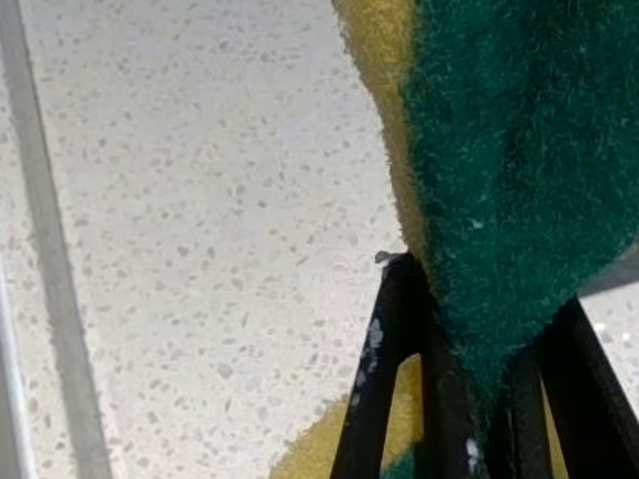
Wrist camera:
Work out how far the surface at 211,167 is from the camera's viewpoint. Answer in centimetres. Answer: 39.2 centimetres
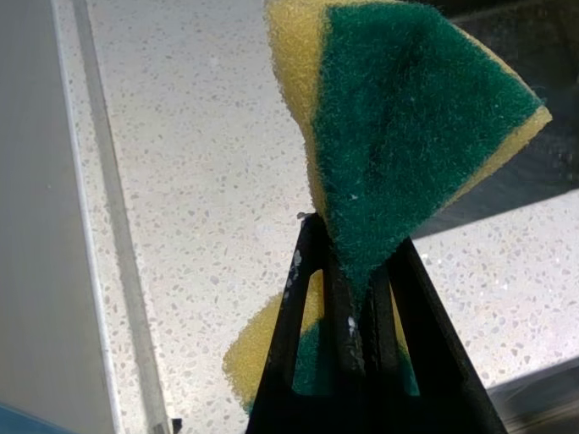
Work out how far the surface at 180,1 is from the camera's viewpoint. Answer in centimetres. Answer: 46.9 centimetres
